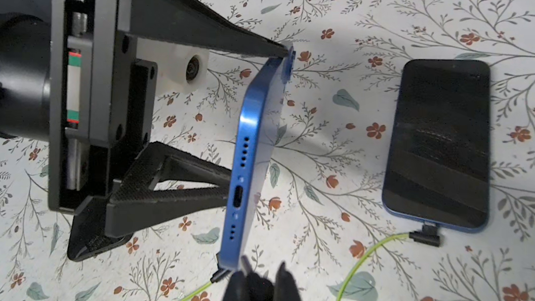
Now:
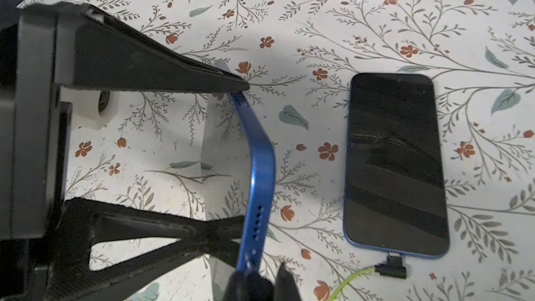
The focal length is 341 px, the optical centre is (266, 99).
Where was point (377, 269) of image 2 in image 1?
[411, 235]
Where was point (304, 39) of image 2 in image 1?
[363, 30]
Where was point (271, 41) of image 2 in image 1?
[331, 33]
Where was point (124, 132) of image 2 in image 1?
[201, 109]
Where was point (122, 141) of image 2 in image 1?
[199, 116]
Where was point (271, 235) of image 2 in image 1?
[314, 196]
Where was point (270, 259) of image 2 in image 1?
[312, 219]
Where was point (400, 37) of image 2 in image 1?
[461, 25]
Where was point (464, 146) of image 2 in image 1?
[520, 130]
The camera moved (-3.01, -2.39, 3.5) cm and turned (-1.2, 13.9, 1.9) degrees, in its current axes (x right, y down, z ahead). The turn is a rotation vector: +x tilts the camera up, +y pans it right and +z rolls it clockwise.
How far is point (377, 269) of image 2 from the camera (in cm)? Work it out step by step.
Same point in image 1: (411, 235)
Lens distortion: small, but non-square pixels can throw off triangulation
Depth ≈ 23.1 cm
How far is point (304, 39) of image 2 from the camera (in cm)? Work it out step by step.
Same point in image 1: (363, 30)
Lens distortion: small
Corrected for the turn = (363, 30) rotated by (1.2, -13.9, -1.9) degrees = (276, 23)
Disparity in x = 276 - 304 = -28 px
Pixels from centre = 276 - 266 = 10 px
Depth = (focal length · move right - pixels from centre · move ahead) / disparity = (341 · (-3.01) - 10 · 3.5) / (-28) = (-1026.41 - 35) / (-28) = -1061.41 / (-28) = 37.9 cm
